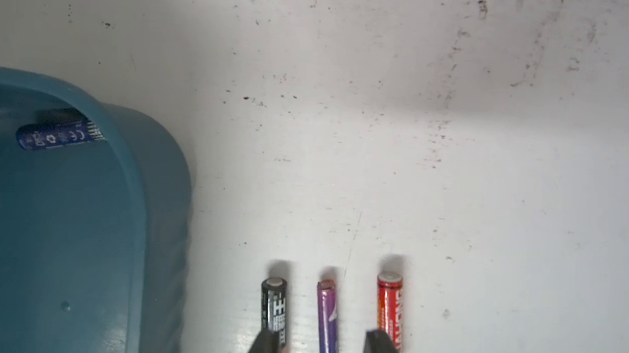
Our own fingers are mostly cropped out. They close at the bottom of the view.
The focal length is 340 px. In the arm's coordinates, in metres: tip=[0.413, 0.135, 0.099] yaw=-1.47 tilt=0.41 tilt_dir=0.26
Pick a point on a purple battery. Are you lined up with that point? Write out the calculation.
Purple battery: pixel (325, 288)
Where the gripper would land: (328, 242)
Offset right in the image ≈ -0.001 m
Offset up in the image ≈ -0.021 m
Image right, in the arm's axes = (cos(yaw), sin(yaw)) = (cos(-1.47), sin(-1.47)) = (0.101, -0.995)
Image up, in the arm's axes = (-sin(yaw), cos(yaw)) = (0.995, 0.101)
Move = offset right × image right + offset up × image up = -0.001 × (0.101, -0.995) + (-0.021) × (0.995, 0.101) = (-0.021, -0.001) m
Goal = tip + move = (0.413, 0.135) + (-0.021, -0.001) = (0.392, 0.134) m
Length of the move = √((-0.021)² + (-0.001)²) = 0.021 m
Lined up (within 0.02 m)? 0.021 ≥ 0.02, so no
